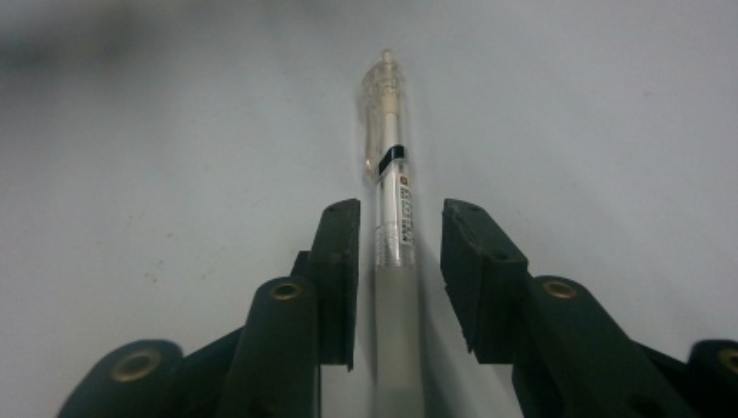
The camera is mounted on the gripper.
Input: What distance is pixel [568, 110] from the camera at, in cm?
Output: 14.8 cm
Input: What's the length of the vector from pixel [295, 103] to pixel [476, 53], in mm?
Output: 83 mm
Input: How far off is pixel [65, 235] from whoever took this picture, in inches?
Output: 5.2 in
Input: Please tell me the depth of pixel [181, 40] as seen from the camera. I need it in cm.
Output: 18.5 cm
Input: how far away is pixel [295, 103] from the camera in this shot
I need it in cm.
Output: 15.8 cm
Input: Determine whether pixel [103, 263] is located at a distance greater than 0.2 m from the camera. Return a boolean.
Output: false
